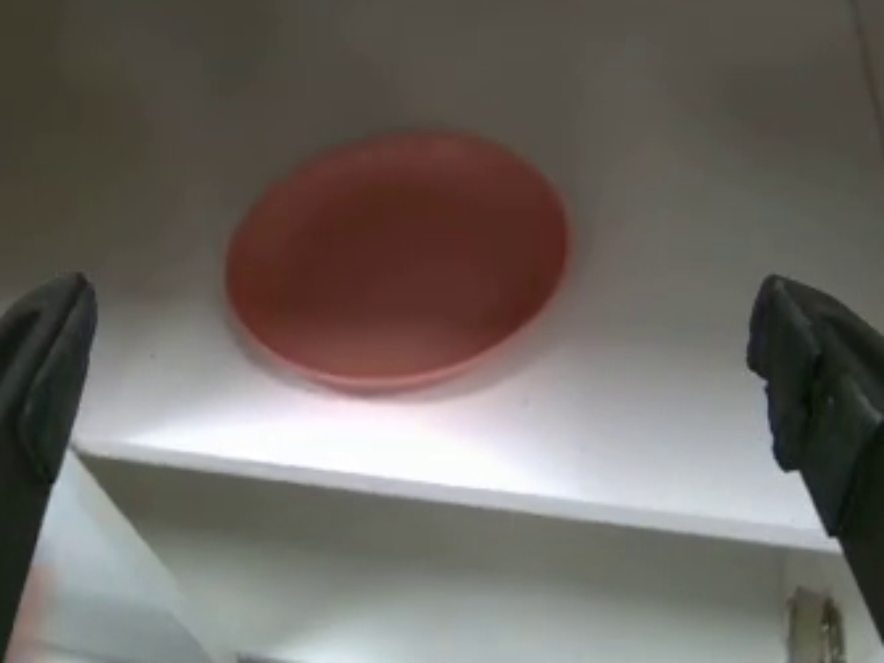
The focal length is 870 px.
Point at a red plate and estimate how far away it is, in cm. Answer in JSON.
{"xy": [399, 257], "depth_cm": 40.0}
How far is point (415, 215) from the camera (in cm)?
41.4
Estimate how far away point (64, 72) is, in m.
0.55
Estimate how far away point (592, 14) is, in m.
0.49
